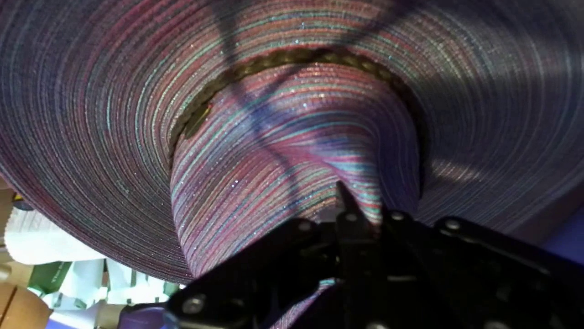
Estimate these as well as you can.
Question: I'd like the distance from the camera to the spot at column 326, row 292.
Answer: roughly 93 mm

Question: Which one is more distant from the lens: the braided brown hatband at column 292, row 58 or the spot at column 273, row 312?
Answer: the braided brown hatband at column 292, row 58

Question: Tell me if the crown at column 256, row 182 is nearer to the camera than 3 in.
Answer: no

